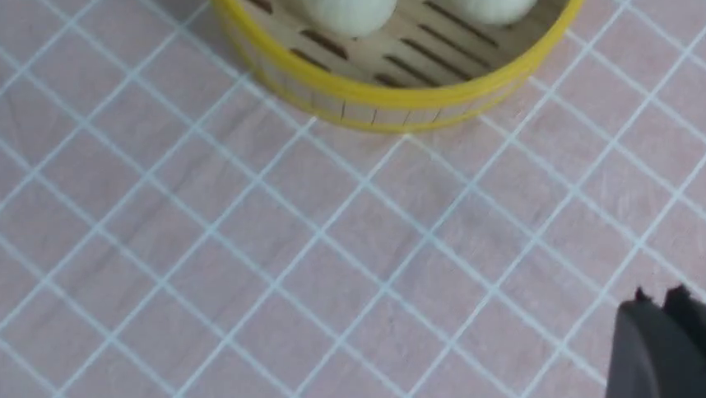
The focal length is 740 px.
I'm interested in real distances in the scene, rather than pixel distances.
distance from the spot at [114, 153] to the spot at [229, 75]: 82 millimeters
the spot at [188, 91] depth (from camera): 451 millimeters
the spot at [114, 153] z-depth: 442 millimeters
